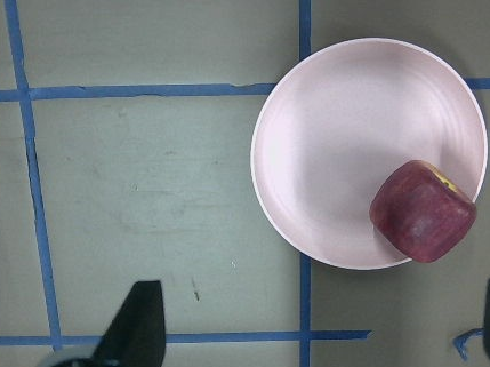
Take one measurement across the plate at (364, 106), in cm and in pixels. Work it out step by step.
True size ≈ 19.5 cm
Opposite edges: (277, 231), (454, 70)
Apparent size = √((454 - 277)² + (231 - 70)²) = 239 px
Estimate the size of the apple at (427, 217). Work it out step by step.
True size ≈ 7.3 cm
Opposite edges: (388, 178), (455, 245)
Apparent size = √((455 - 388)² + (245 - 178)²) = 95 px
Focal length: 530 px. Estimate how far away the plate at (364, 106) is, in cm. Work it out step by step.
Depth = focal length × true size / apparent size = 530 × 19.5 / 239 = 43.2 cm
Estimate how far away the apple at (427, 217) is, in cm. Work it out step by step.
Depth = focal length × true size / apparent size = 530 × 7.3 / 95 = 40.7 cm
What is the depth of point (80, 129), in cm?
46.1
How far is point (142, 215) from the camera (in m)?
0.482
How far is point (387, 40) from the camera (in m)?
0.418
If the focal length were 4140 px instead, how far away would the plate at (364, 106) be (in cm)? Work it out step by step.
Depth = focal length × true size / apparent size = 4140 × 19.5 / 239 = 337.8 cm
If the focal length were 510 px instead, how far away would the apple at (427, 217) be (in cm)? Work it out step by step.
Depth = focal length × true size / apparent size = 510 × 7.3 / 95 = 39.2 cm
